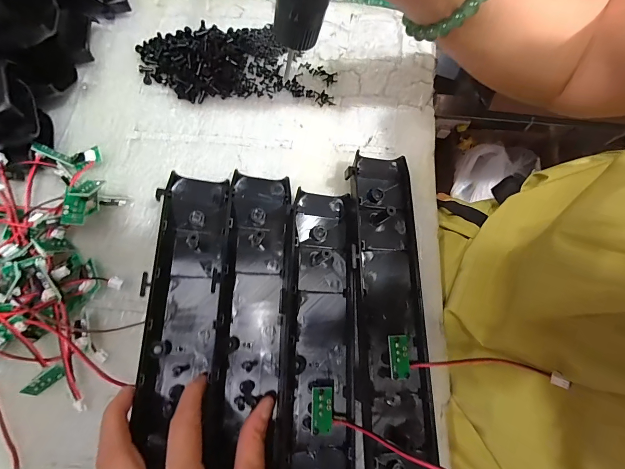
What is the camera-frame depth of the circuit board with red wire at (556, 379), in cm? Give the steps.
Opposite edges: (391, 371), (571, 382)
Real size parallel to the image plane ≈ 12.9 cm
Size in pixels = √((571 - 391)² + (382 - 371)²) = 180 px
Focal length ≈ 320 px
Distance from the camera = focal length × real size / size in pixels = 320 × 12.9 / 180 = 22.9 cm
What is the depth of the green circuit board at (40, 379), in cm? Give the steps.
Opposite edges: (21, 393), (62, 364)
Real size parallel to the image plane ≈ 3.6 cm
Size in pixels = √((62 - 21)² + (393 - 364)²) = 50 px
Distance from the camera = focal length × real size / size in pixels = 320 × 3.6 / 50 = 23.0 cm
